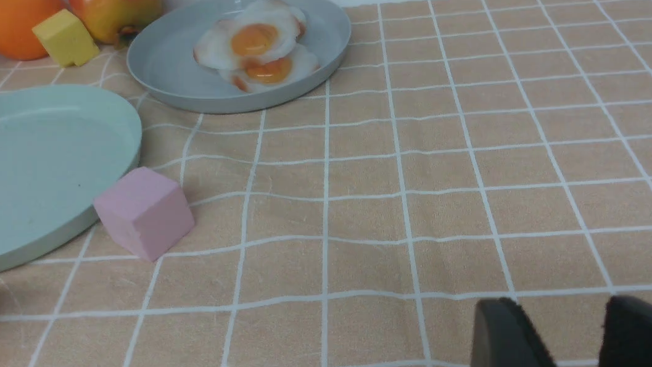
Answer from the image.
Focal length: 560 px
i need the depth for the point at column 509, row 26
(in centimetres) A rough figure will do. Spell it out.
forty-nine centimetres

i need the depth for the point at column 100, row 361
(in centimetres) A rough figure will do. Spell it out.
twenty-seven centimetres

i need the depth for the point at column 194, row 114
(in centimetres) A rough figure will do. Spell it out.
forty-four centimetres

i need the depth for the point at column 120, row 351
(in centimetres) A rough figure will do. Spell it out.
twenty-eight centimetres

